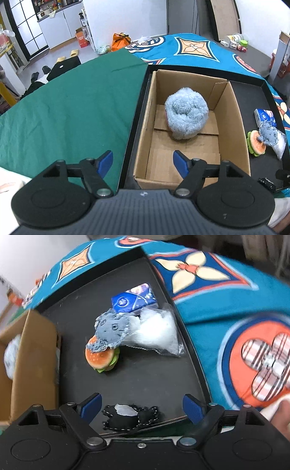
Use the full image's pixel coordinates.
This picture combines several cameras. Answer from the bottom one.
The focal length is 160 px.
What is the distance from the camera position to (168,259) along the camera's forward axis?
0.290 m

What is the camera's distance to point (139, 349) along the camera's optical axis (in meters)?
0.228

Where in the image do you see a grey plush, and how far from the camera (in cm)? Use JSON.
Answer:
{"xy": [109, 332], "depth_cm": 19.6}

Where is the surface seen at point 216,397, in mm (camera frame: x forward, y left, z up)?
(179, -89, -55)

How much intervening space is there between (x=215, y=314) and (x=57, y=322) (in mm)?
328

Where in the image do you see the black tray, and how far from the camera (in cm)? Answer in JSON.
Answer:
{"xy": [148, 379], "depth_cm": 20.6}

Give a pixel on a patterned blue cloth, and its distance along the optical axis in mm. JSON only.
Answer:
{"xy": [243, 307], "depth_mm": 200}

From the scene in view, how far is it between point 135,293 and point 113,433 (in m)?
0.210

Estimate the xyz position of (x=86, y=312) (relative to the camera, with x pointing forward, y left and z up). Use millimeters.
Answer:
(300, 118, 83)

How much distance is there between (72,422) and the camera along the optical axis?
6.6cm

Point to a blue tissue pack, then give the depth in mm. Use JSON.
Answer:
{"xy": [133, 299], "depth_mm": 242}

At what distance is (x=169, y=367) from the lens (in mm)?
205

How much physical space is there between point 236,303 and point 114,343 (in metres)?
0.190

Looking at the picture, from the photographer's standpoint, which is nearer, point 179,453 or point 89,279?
point 179,453

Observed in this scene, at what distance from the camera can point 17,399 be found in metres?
0.146

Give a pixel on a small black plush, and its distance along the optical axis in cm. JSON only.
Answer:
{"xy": [131, 417], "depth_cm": 16.3}

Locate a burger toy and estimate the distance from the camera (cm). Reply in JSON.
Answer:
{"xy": [102, 358], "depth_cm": 20.7}

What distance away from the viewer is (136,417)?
0.542 feet

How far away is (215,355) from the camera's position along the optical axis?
198 millimetres

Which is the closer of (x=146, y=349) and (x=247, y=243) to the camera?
(x=146, y=349)

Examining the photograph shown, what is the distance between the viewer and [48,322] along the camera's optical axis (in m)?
0.253

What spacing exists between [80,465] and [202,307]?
0.242 meters
